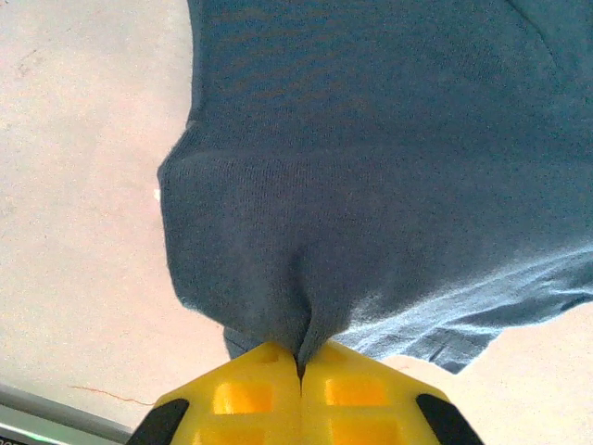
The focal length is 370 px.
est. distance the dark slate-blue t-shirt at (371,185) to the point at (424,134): 1 in
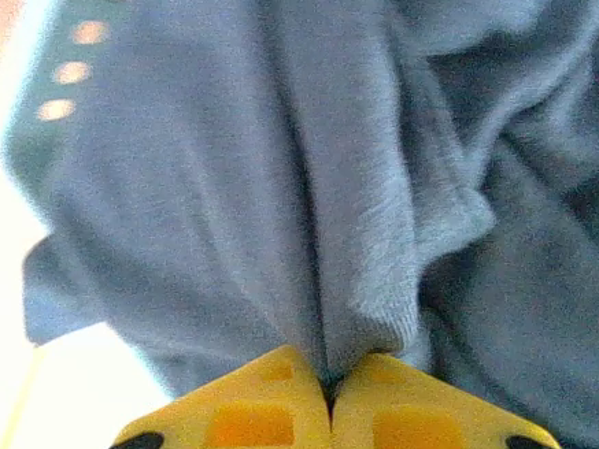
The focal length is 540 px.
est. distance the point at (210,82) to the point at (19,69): 3 in
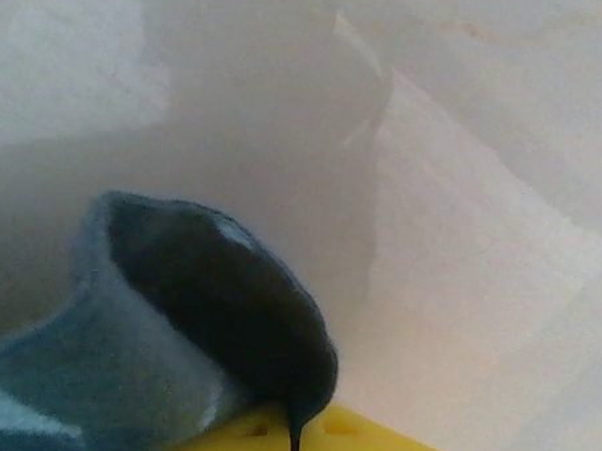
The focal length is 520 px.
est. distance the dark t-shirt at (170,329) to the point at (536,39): 3 in
